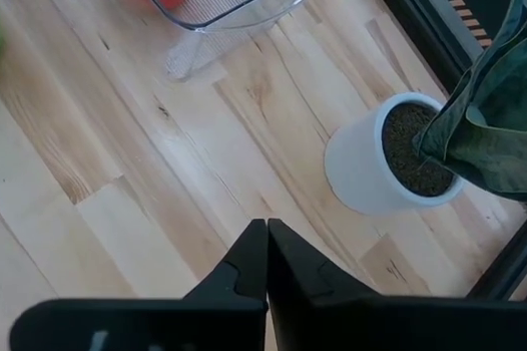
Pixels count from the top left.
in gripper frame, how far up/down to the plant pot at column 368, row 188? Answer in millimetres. down: 48
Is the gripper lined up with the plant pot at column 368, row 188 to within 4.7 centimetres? No
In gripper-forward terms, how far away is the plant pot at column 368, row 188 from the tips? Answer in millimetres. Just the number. 157
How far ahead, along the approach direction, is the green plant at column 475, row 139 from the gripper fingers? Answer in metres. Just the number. 0.082
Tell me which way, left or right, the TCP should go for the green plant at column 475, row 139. right
